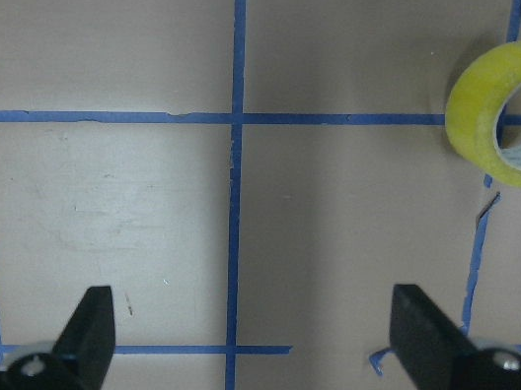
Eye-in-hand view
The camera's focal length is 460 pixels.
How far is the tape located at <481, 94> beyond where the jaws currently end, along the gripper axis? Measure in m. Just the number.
0.235
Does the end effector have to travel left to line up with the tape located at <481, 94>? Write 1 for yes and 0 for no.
0
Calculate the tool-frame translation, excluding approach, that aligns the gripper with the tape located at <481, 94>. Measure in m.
right by 0.195; up by 0.065
